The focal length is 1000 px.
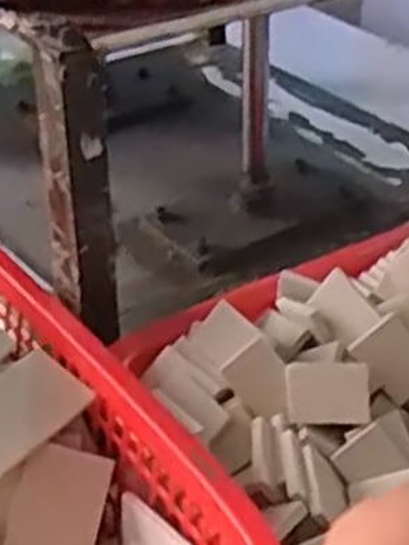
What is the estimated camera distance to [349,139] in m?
1.102

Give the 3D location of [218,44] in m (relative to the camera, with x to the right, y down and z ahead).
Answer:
(0.018, -0.296, 1.279)

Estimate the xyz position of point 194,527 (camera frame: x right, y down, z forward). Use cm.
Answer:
(-0.5, 14.3, 58.2)

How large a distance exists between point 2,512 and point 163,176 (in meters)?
0.501

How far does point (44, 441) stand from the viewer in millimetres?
631

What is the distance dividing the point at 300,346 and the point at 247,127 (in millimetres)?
278

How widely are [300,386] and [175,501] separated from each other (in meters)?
0.123

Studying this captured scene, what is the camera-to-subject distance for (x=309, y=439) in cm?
65.7

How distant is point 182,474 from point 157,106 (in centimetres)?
66.2

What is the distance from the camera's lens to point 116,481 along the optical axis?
0.658 metres

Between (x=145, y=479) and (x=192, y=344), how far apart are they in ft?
0.383

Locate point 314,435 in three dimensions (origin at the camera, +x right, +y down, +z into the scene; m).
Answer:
(0.071, 0.105, 0.660)

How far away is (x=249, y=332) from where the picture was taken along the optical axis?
68.6 cm

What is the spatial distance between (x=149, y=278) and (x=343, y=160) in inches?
10.38

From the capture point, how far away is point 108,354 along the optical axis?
0.675 meters

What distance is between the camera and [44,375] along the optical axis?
65.1cm

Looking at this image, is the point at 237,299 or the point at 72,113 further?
the point at 237,299

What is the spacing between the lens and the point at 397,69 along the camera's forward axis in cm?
140.6

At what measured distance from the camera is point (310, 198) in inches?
37.38

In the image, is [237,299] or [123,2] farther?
[237,299]
